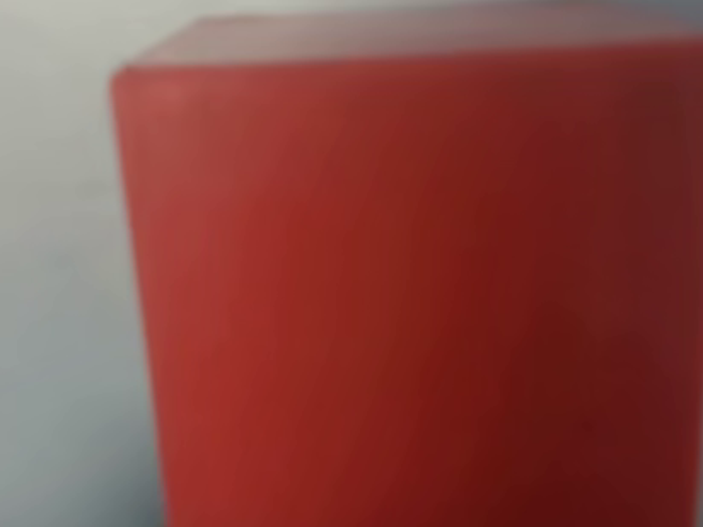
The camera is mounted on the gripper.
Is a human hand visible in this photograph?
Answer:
No, there is no human hand visible.
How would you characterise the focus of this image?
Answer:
Blurry and lacking fine detail.
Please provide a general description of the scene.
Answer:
A red, box-shaped object with flat faces and slightly rounded edges fills most of the view. Its front face grows darker toward the right, and its top face is partly visible. The background is a plain, pale grey surface that darkens toward the lower left.
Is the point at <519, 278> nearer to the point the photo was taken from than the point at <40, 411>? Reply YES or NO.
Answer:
YES
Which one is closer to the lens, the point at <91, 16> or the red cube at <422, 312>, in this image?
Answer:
The red cube at <422, 312>
